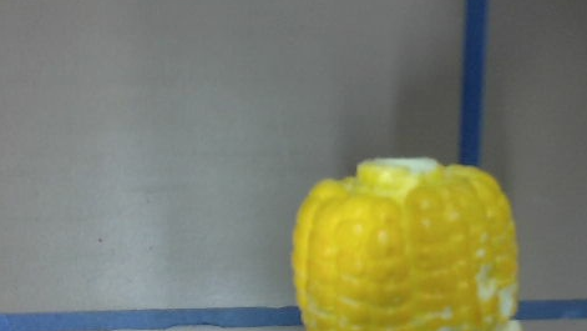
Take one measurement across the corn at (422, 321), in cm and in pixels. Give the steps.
Physical size ≈ 4.4 cm
Opposite edges: (306, 327), (510, 317)
Apparent size = √((510 − 306)² + (327 − 317)²) = 204 px
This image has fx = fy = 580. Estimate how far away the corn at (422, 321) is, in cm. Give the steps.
Depth = focal length × physical size / apparent size = 580 × 4.4 / 204 = 12.5 cm
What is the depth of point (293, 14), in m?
0.253
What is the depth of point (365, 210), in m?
0.120
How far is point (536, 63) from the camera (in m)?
0.261
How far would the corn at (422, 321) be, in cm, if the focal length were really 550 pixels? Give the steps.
Depth = focal length × physical size / apparent size = 550 × 4.4 / 204 = 11.9 cm
